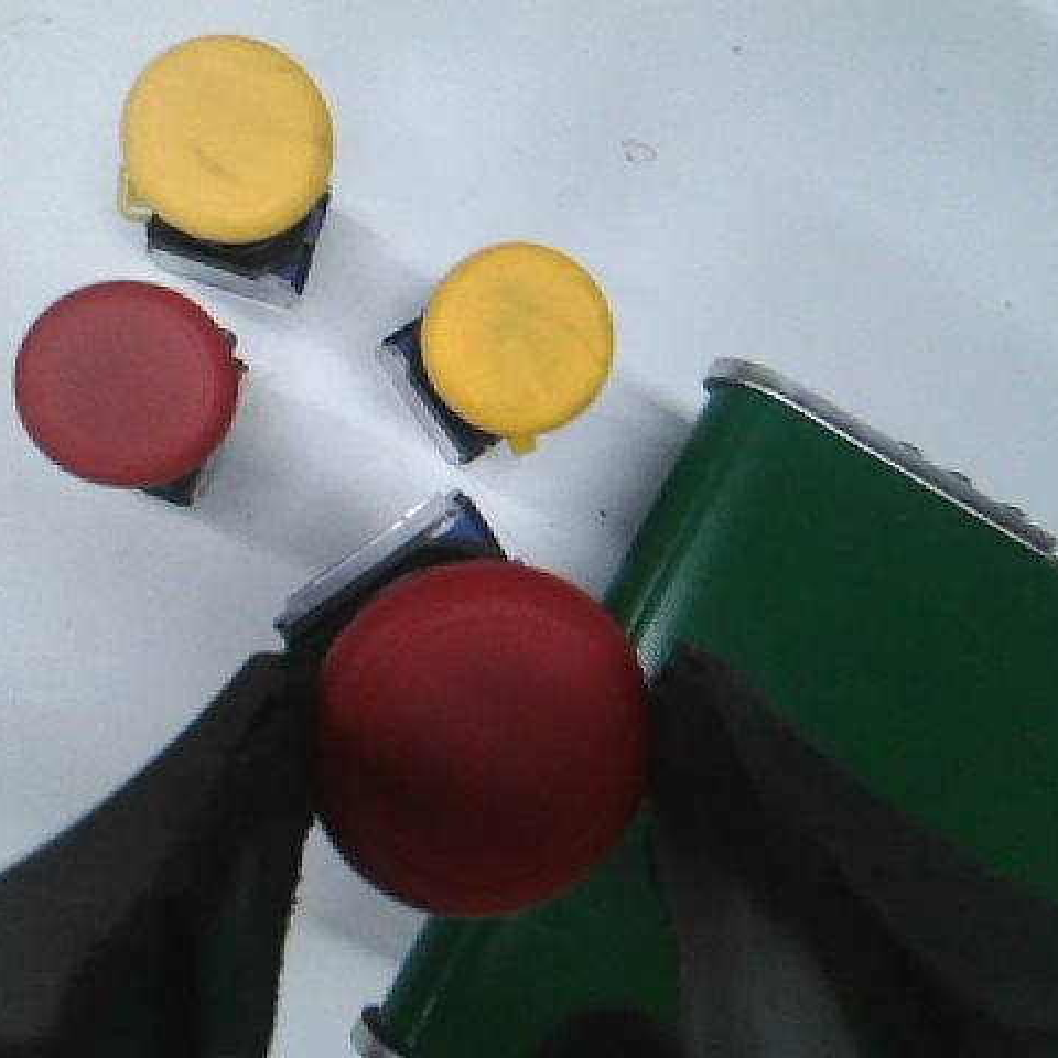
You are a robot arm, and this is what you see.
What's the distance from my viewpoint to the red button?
Seen from the camera, the red button lies at a depth of 10.8 cm.
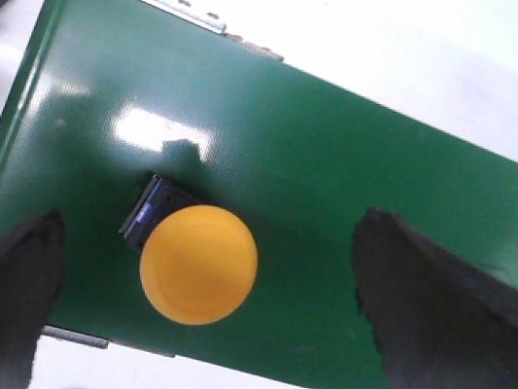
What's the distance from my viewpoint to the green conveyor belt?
Seen from the camera, the green conveyor belt lies at a depth of 24.0 cm.
